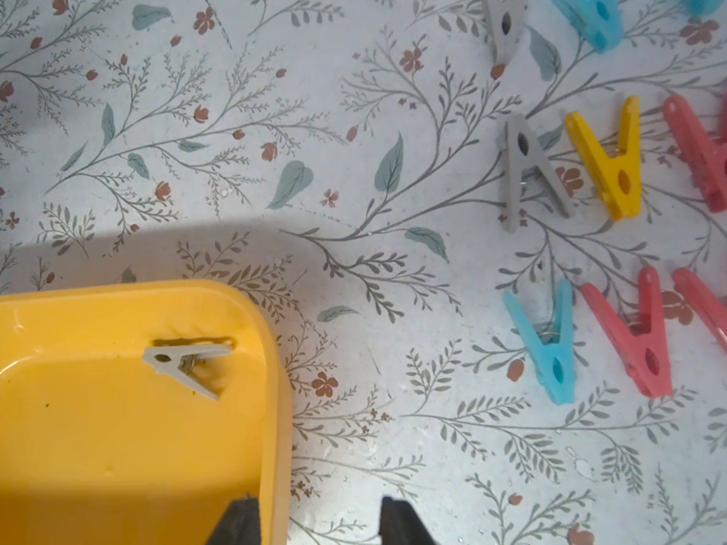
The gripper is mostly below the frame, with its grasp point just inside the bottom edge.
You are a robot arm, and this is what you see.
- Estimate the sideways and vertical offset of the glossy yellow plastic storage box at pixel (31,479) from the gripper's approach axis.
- left by 185 mm and down by 129 mm
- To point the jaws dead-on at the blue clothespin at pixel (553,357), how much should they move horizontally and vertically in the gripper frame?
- right by 113 mm and down by 27 mm
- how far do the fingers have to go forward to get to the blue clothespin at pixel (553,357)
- 104 mm
